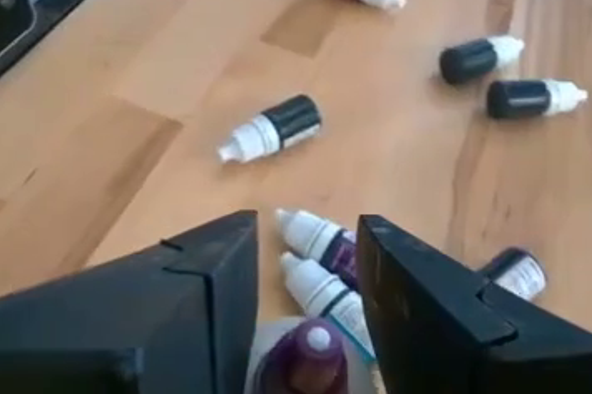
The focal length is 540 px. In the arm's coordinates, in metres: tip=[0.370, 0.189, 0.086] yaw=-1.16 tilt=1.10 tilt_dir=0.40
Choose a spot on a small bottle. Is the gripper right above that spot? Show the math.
Small bottle: at (288, 123)
Where the gripper would land: (284, 392)
Offset right in the image ≈ 0.002 m
Offset up in the image ≈ 0.106 m
Image right, in the arm's axes = (cos(yaw), sin(yaw)) = (cos(-1.16), sin(-1.16)) = (0.399, -0.917)
Image up, in the arm's axes = (-sin(yaw), cos(yaw)) = (0.917, 0.399)
Move = offset right · image right + offset up · image up = 0.002 · (0.399, -0.917) + 0.106 · (0.917, 0.399) = (0.098, 0.040) m
Goal = tip + move = (0.370, 0.189) + (0.098, 0.040) = (0.468, 0.229) m
Distance to move = √(0.098² + 0.040²) = 0.106 m
Lined up (within 0.02 m)? 0.106 ≥ 0.02, so no
